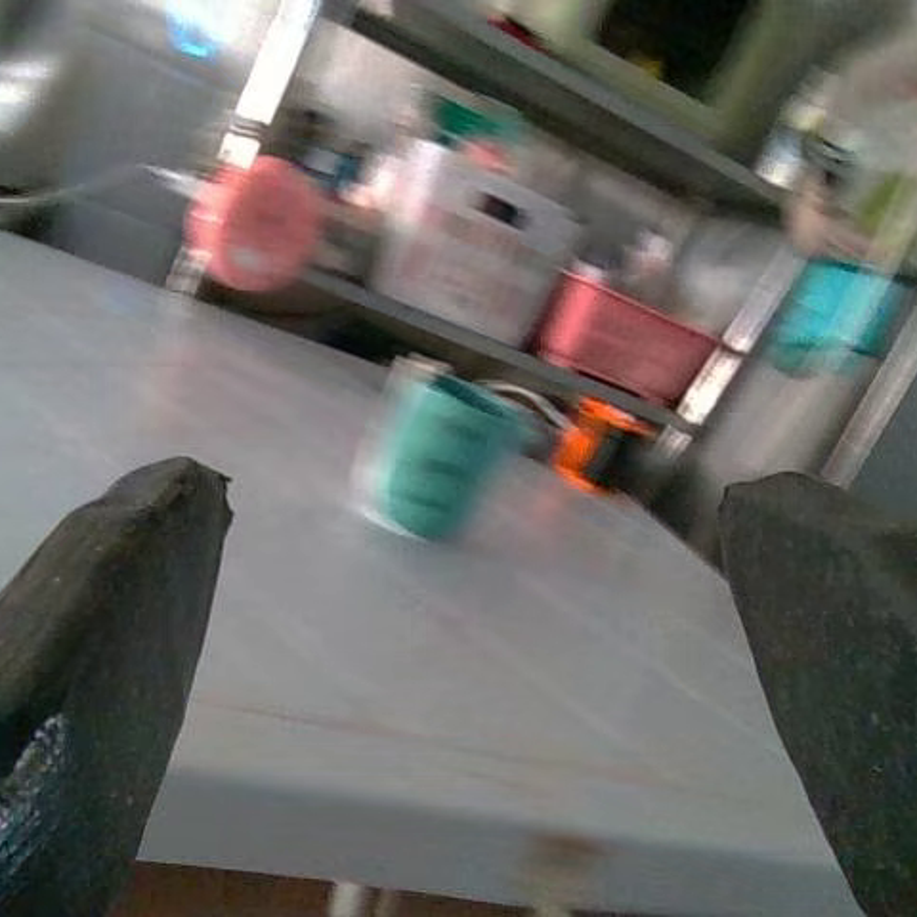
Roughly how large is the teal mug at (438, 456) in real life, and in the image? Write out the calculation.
Real span ≈ 8.1 cm
Endpoints: (379, 437), (494, 475)
Span in the image = √((494 − 379)² + (475 − 437)²) = 121 px
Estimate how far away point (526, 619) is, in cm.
43.8
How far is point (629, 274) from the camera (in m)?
1.096
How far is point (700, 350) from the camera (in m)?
1.110
